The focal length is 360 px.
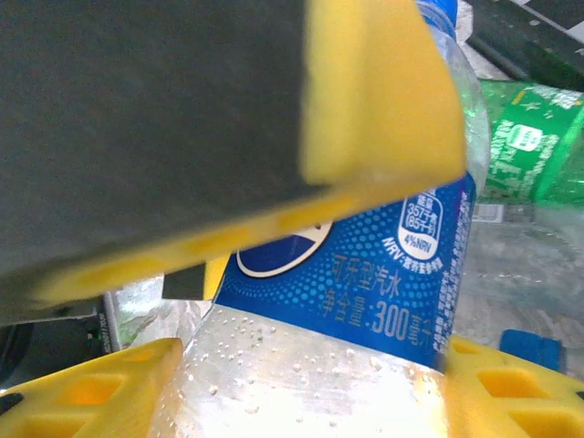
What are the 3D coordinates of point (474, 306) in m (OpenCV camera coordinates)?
(0.105, 0.050, 0.205)

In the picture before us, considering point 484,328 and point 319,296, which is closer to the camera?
point 319,296

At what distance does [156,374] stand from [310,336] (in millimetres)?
36

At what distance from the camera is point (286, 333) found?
0.211 ft

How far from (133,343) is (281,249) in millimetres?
295

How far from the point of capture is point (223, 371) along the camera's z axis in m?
0.065

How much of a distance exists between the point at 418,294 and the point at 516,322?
166 millimetres

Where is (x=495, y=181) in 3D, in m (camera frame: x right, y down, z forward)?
(0.112, -0.021, 0.196)

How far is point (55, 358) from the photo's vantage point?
0.285 m

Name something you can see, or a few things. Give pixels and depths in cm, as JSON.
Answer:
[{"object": "blue-capped bottle", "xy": [365, 274], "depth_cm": 6.5}, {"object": "green bottle", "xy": [538, 137], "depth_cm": 17.2}]

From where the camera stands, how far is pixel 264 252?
0.235 feet

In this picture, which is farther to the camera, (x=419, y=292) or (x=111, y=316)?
(x=111, y=316)

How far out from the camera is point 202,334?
0.072m

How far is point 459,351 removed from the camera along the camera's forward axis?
80mm

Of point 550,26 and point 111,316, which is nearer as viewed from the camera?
point 550,26

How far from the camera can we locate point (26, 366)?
0.890 ft

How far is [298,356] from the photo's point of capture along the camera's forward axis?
0.205 ft

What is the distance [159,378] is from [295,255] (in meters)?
0.040
